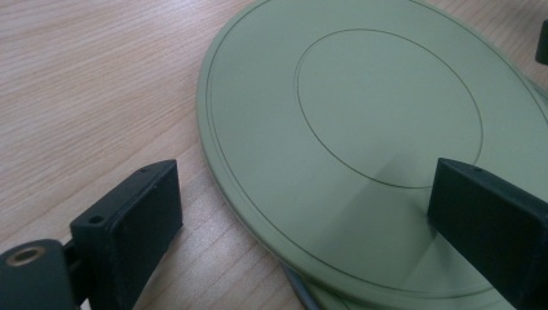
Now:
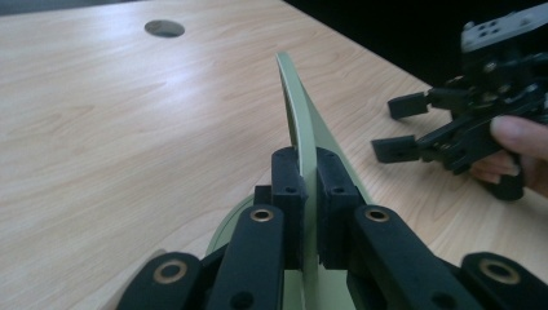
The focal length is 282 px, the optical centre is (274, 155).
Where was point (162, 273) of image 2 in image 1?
on the gripper
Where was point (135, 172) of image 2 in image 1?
[147, 16]
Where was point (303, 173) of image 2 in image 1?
moved
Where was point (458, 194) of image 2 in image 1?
out of view
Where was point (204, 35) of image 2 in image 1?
out of view
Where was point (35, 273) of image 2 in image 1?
[17, 145]
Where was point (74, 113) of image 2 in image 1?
out of view
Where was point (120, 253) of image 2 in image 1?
[140, 122]
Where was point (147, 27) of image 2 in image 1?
out of view
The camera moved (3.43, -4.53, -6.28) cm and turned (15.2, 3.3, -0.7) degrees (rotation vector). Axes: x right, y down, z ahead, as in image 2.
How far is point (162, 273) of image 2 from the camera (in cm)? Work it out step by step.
Same point in image 1: it moves with the camera, so can't triangulate
Estimated depth ≈ 5.7 cm
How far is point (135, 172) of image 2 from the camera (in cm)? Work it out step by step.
Same point in image 1: (147, 16)
Lens distortion: small
With the camera's turn undone = (147, 16) rotated by (-15.2, -3.3, 0.7) degrees = (140, 96)
Shift in y = 96 - 172 = -76 px
Pixels from centre = 96 - 155 = -59 px
Depth = (focal length × move down - pixels from centre × move ahead) / shift = (282 × (-4.53) - (-59) × (-6.28)) / (-76) = (-1277.46 - 370.52) / (-76) = -1647.98 / (-76) = 21.7 cm
